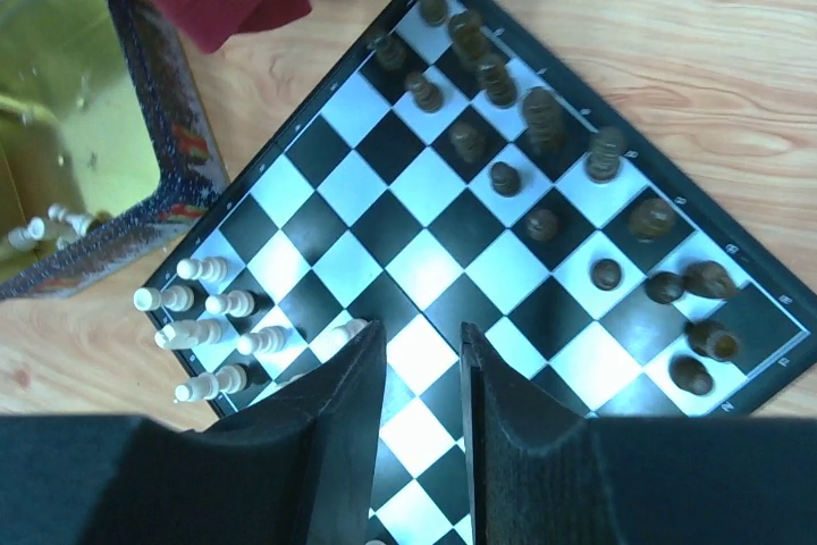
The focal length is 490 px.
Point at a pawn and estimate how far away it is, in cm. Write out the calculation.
Location: (664, 284)
Edges: (645, 287), (683, 287)
Size in pixels = 683 - 645 = 38 px
Real size ~ 1.7 cm
Distance = focal length * real size / size in pixels = 490 * 1.7 / 38 = 21.9 cm
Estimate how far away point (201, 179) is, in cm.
29.3
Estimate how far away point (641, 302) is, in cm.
23.4
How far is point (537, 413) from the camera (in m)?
0.078
